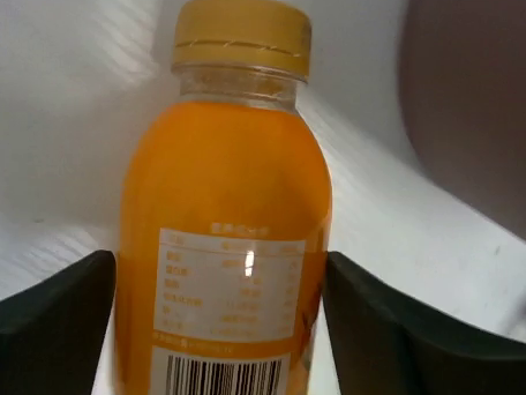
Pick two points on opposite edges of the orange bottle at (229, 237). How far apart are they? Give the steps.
Real size ≈ 5.8 cm
Edges: (119, 238), (327, 237)
Size in pixels = √((327 - 119)² + (238 - 237)²) = 208 px
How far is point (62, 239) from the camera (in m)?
0.157
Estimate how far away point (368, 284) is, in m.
0.109
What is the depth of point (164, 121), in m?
0.123
